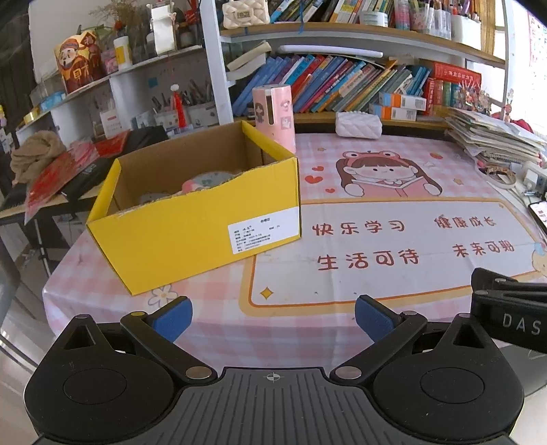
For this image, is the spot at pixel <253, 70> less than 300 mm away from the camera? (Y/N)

N

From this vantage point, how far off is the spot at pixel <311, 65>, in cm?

62.5 cm

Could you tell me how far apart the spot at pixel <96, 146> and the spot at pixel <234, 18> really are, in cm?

60.3 cm

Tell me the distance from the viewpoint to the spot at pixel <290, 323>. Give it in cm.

24.4 cm

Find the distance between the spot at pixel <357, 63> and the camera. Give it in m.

0.599 m

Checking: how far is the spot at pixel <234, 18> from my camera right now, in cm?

48.3 cm

